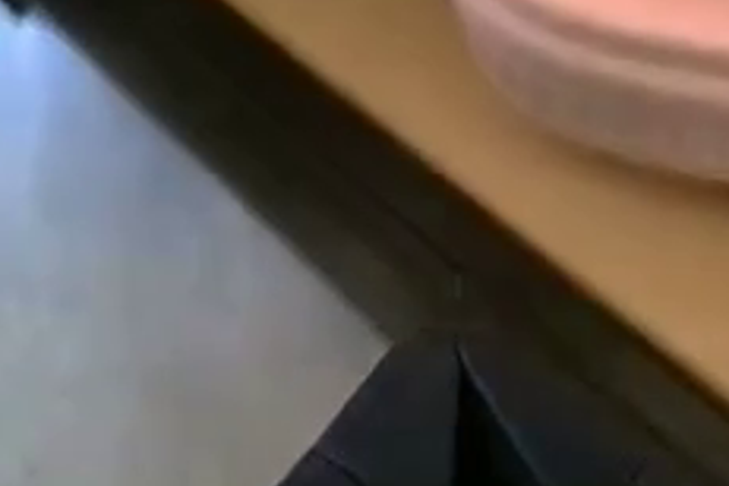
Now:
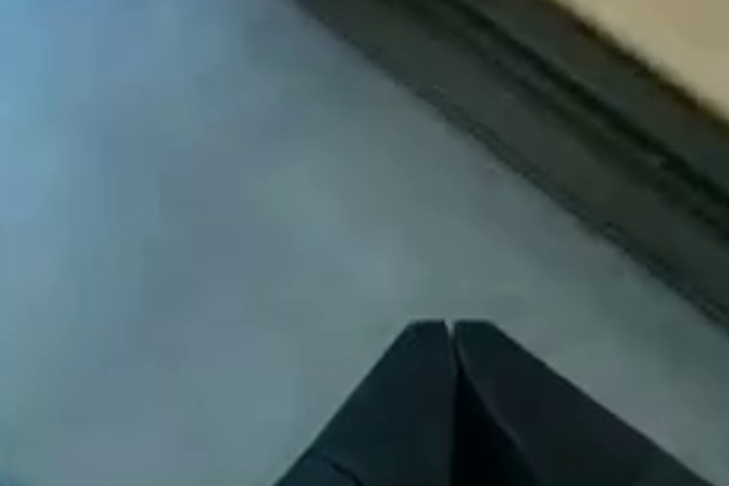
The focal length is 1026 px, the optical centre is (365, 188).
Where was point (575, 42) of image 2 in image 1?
out of view
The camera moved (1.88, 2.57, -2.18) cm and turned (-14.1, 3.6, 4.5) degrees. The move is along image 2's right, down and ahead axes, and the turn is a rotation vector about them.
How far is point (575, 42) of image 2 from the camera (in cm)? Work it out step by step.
Same point in image 1: out of view, so can't triangulate
Depth by eye ≈ 14.6 cm
